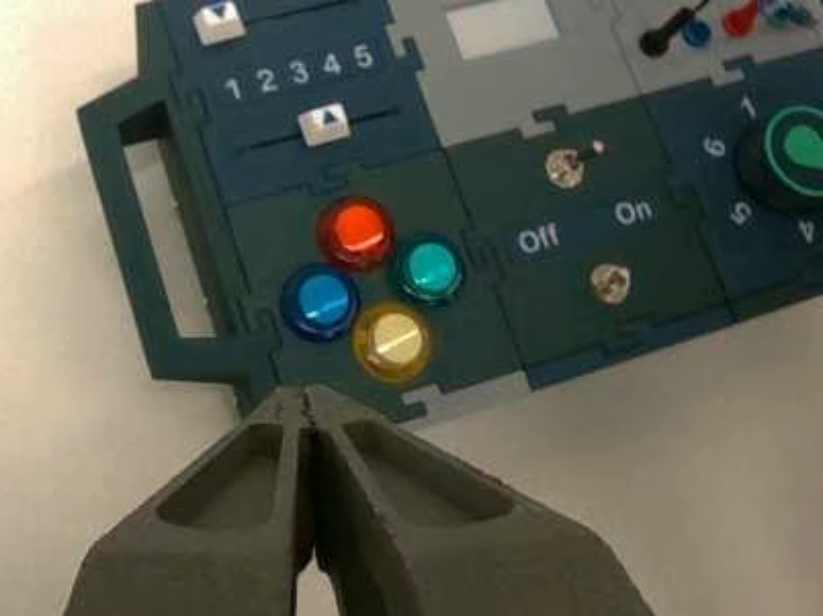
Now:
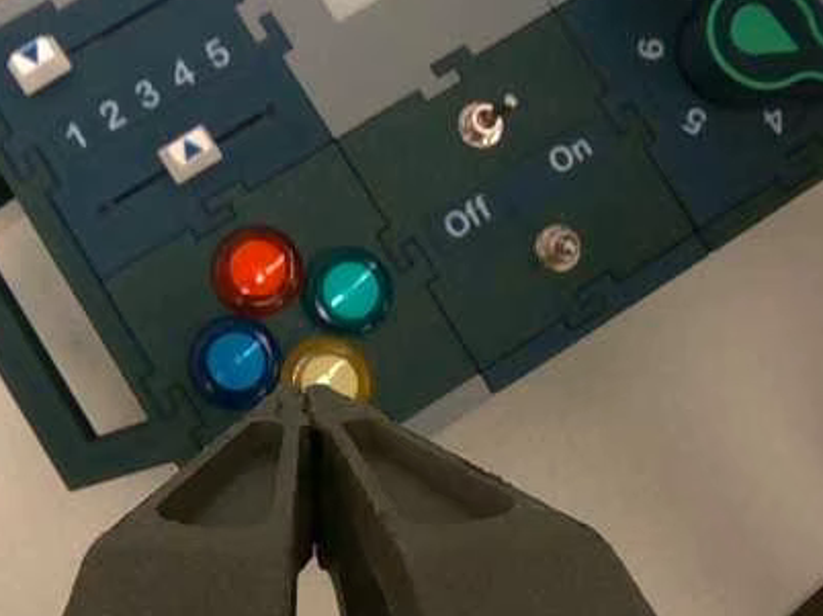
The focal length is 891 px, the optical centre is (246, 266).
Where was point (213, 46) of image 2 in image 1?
[361, 50]
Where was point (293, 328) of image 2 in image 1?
[377, 288]
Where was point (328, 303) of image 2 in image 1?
[410, 275]
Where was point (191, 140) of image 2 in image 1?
[331, 111]
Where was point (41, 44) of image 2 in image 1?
[229, 6]
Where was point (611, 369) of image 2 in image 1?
[621, 434]
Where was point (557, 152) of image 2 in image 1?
[623, 207]
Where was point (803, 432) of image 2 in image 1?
[782, 538]
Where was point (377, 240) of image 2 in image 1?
[461, 236]
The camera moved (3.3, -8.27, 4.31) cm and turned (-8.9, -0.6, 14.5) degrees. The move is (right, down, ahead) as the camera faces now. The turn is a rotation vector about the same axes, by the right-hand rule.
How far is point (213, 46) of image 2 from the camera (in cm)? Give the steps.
In image 1: (361, 50)
Lens distortion: small
With the camera's turn undone = (361, 50) rotated by (8.9, 0.6, -14.5) degrees = (298, -127)
Disparity in y = -127 − 46 = -173 px
Pixels from centre = -127 − 266 = -393 px
Depth = (focal length × move down − pixels from centre × move ahead) / disparity = (891 × (-8.27) − (-393) × 4.31) / (-173) = (-7368.57 − (-1693.83)) / (-173) = -5674.74 / (-173) = 32.8 cm
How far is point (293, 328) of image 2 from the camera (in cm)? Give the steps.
In image 1: (377, 288)
Lens distortion: small
With the camera's turn undone = (377, 288) rotated by (8.9, 0.6, -14.5) degrees = (372, 115)
Disparity in y = 115 − 328 = -213 px
Pixels from centre = 115 − 266 = -151 px
Depth = (focal length × move down − pixels from centre × move ahead) / disparity = (891 × (-8.27) − (-151) × 4.31) / (-213) = (-7368.57 − (-650.81)) / (-213) = -6717.76 / (-213) = 31.5 cm
